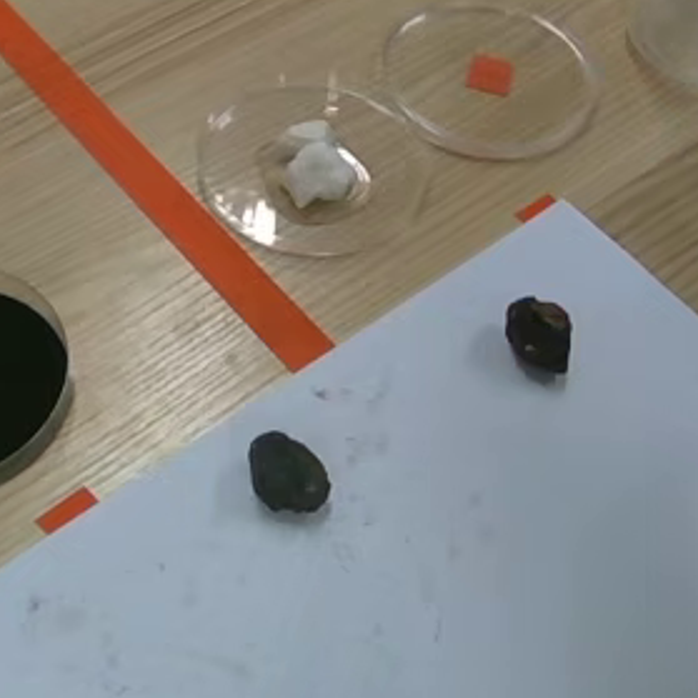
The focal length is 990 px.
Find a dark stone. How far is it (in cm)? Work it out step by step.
Pixel: (286, 474)
Endpoints: (251, 471), (326, 471)
Span in the image = 326 - 251 = 75 px
Physical span: about 2.4 cm
Distance = focal length * physical span / span in the image = 990 * 2.4 / 75 = 31.7 cm
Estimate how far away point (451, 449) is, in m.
0.337
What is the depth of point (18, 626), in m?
0.304
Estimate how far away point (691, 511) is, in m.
0.329
